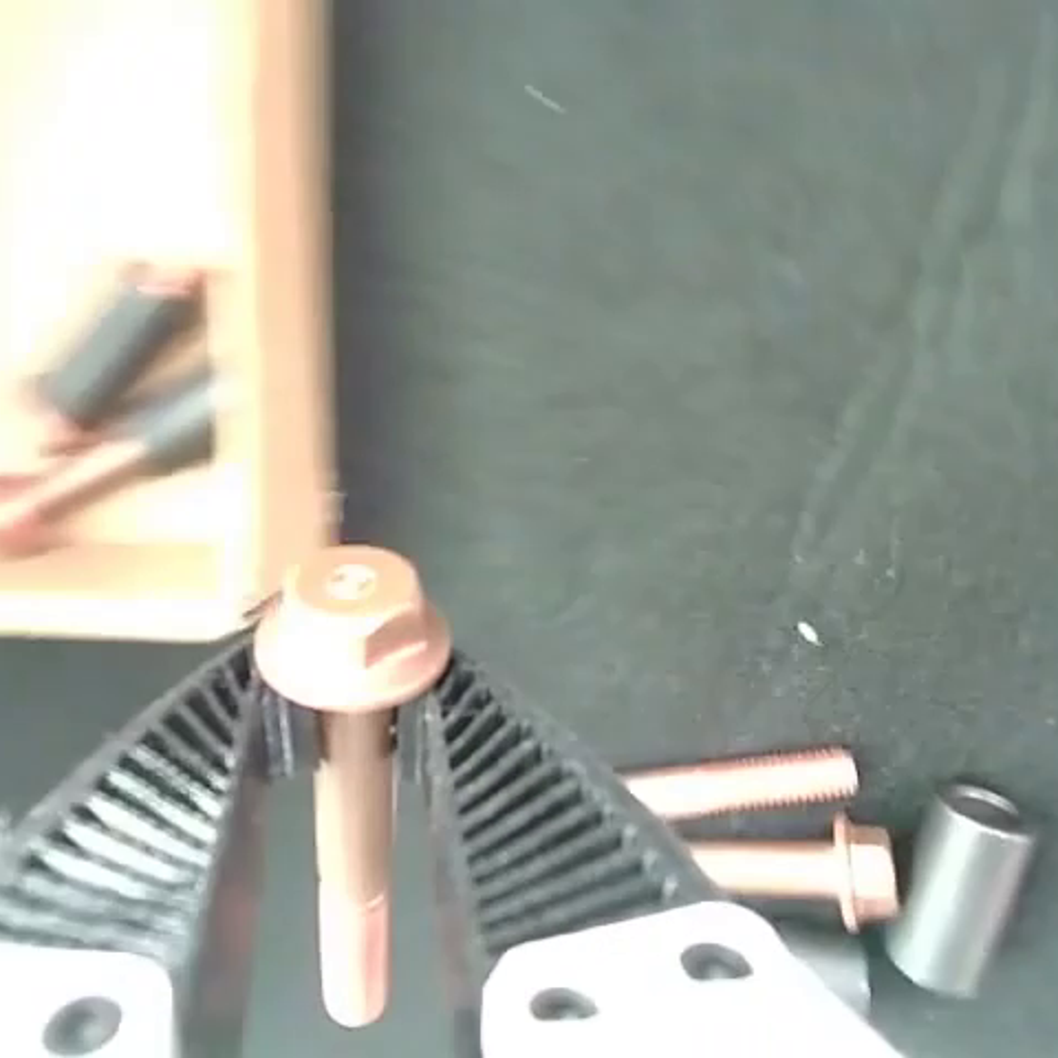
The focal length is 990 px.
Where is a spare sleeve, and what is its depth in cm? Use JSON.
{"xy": [962, 889], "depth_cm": 19.3}
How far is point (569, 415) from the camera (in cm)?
20.4
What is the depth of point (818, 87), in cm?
17.6
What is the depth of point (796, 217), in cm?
18.2
